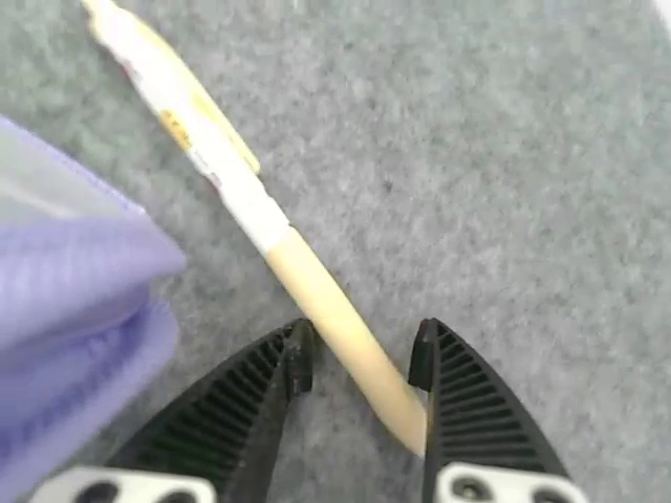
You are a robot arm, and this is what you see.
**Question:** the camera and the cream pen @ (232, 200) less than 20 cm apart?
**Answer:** yes

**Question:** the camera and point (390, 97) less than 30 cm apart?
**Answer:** yes

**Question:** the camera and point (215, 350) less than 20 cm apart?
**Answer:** yes

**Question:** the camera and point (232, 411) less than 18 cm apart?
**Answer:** yes

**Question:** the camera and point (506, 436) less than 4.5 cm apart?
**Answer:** no

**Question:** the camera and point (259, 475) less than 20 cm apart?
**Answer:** yes

